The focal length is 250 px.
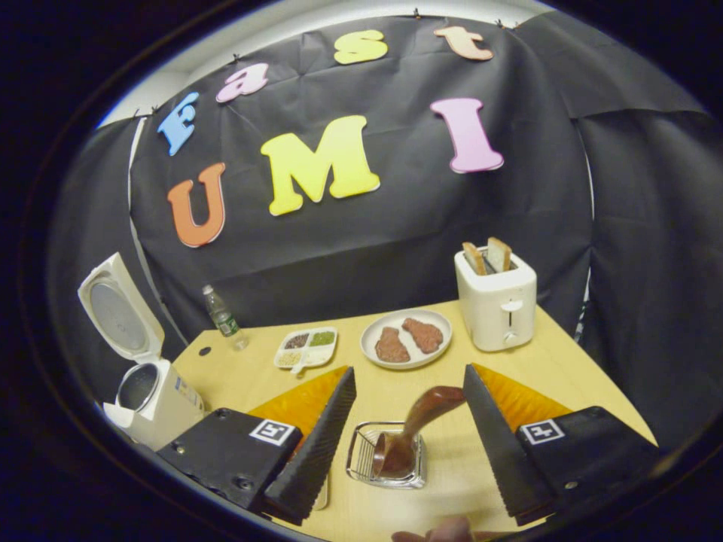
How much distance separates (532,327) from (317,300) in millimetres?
607

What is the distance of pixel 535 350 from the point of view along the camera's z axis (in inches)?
12.68

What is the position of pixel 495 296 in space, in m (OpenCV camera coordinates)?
(0.200, 0.043, 0.323)

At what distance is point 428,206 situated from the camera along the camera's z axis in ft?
2.098

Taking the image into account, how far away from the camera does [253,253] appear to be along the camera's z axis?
0.740 m

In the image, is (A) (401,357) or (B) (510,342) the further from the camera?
(A) (401,357)

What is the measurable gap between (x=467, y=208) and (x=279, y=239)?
0.573 meters

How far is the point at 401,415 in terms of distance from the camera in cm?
30.1

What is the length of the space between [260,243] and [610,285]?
1207mm

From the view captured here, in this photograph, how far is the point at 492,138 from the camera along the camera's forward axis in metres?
0.549

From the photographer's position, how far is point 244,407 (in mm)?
378

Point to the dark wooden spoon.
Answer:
(413, 429)

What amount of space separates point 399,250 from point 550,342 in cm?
48.1

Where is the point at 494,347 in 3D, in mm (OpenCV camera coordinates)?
(228, 154, 356)

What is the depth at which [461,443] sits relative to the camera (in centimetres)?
21.6

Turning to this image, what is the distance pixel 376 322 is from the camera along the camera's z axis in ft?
1.812

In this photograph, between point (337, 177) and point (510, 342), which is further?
point (337, 177)

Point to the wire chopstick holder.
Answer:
(362, 459)

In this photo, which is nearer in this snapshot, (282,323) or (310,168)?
(310,168)
